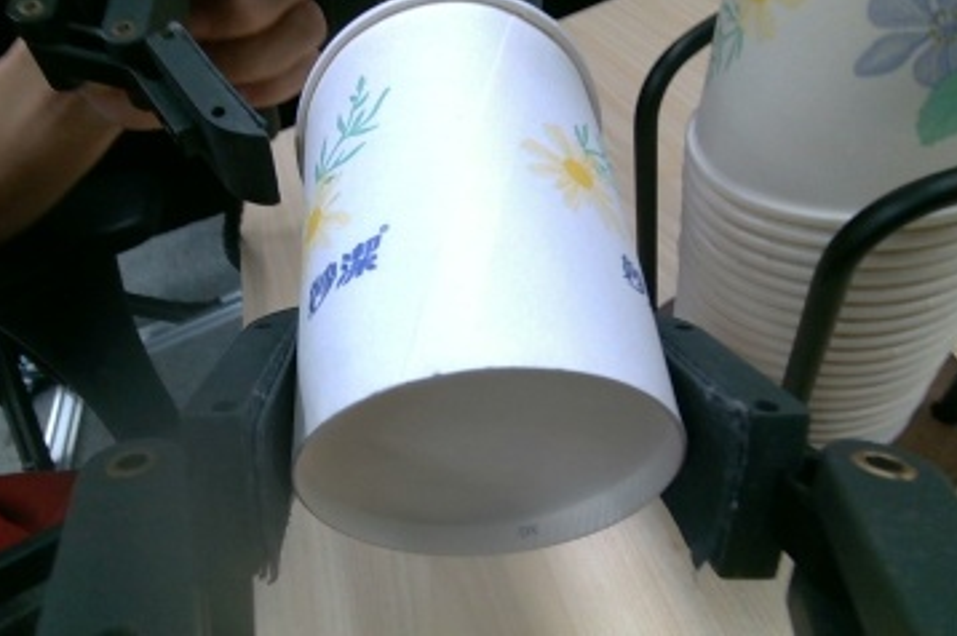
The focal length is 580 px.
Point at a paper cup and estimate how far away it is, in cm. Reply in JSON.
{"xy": [490, 442], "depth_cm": 6.6}
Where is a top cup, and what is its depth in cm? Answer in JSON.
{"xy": [840, 110], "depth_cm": 11.0}
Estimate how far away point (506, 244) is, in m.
0.063
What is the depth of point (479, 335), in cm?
5.7
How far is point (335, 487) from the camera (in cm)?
7.2
